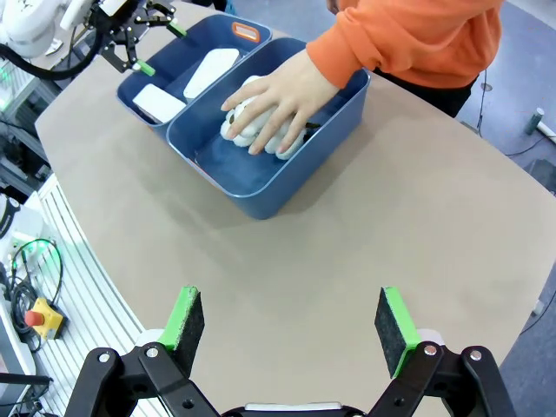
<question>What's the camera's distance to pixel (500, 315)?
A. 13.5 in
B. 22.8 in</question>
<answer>A. 13.5 in</answer>
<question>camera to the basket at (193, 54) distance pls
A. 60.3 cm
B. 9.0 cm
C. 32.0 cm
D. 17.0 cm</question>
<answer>A. 60.3 cm</answer>
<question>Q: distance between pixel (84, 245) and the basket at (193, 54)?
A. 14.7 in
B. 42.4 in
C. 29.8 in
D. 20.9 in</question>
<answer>D. 20.9 in</answer>
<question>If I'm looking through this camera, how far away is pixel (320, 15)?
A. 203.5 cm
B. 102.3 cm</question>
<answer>A. 203.5 cm</answer>
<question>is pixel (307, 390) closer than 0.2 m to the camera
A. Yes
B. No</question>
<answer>B. No</answer>
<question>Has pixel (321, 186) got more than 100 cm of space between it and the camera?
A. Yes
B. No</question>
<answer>B. No</answer>
